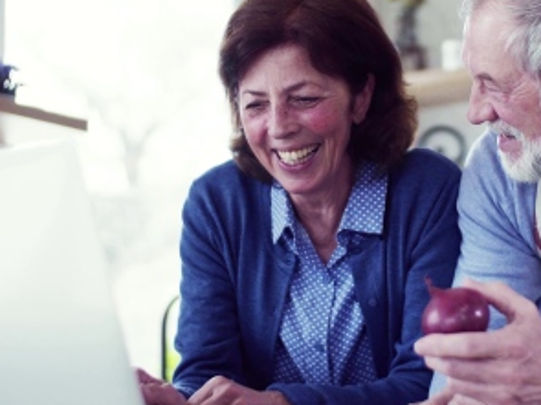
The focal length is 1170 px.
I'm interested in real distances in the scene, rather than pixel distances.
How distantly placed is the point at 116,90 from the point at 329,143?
6.79 ft

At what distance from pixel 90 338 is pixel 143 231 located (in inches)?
113

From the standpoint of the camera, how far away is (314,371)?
1.79m

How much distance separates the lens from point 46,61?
3522 millimetres

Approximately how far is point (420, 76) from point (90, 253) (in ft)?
10.4

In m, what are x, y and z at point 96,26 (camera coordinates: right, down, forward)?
(-0.54, -0.55, 3.69)

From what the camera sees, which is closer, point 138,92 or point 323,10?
point 323,10

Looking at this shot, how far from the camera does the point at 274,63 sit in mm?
1814

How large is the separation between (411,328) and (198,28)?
8.73 feet

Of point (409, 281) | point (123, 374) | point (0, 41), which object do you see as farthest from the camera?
point (0, 41)

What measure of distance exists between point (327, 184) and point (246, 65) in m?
0.23

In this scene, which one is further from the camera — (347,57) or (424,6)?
(424,6)

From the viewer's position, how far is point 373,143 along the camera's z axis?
1.89m

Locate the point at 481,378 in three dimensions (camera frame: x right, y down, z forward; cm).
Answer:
(21, 18, 116)

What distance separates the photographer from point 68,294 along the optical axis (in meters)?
1.06

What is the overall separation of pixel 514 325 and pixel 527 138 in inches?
19.2

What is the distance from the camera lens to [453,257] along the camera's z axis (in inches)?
68.1

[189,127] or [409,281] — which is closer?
[409,281]

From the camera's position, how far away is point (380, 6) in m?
4.58

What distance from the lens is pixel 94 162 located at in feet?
12.2

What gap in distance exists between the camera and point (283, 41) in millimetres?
1820

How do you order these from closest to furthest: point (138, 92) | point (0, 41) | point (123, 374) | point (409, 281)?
point (123, 374)
point (409, 281)
point (0, 41)
point (138, 92)

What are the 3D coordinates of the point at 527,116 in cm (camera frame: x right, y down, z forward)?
(34, -12, 155)
